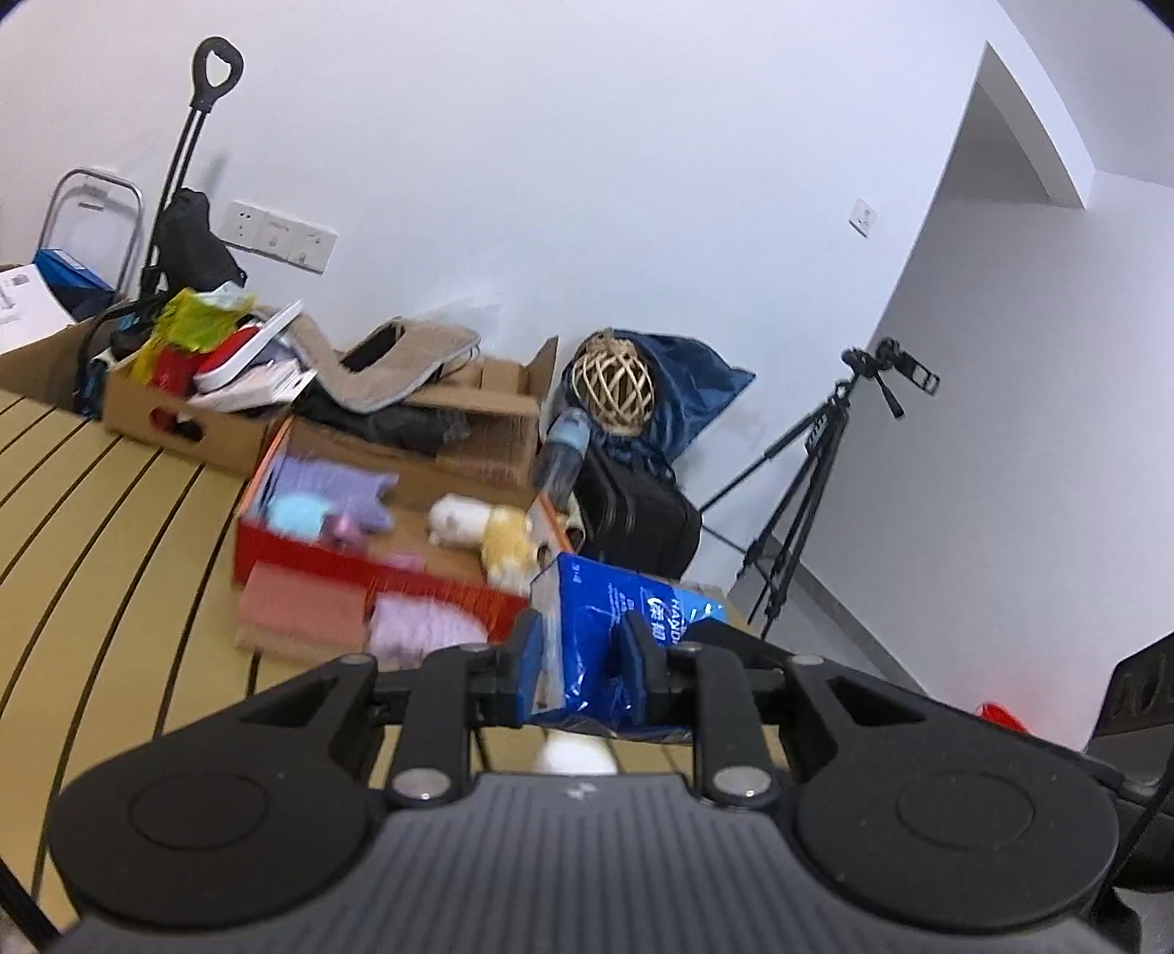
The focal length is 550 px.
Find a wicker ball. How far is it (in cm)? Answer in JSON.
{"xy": [613, 390], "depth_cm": 110.5}
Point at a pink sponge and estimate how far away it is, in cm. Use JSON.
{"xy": [301, 613], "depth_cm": 37.2}
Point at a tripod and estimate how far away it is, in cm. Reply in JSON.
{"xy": [815, 470], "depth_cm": 117.0}
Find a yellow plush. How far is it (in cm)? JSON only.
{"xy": [507, 540], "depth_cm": 59.3}
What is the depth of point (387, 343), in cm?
87.0
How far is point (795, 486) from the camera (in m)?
1.216
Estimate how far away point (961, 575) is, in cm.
189.0
